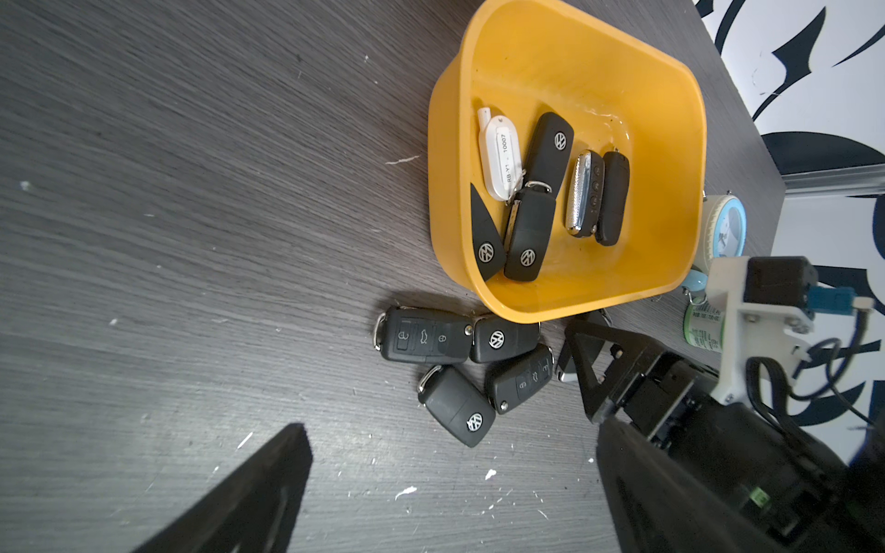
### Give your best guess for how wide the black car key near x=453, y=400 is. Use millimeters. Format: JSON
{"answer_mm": 33}

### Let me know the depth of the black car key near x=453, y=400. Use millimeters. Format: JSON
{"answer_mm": 215}

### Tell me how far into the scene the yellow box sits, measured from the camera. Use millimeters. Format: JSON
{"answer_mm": 207}

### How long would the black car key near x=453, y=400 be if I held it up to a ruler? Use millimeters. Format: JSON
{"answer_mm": 64}

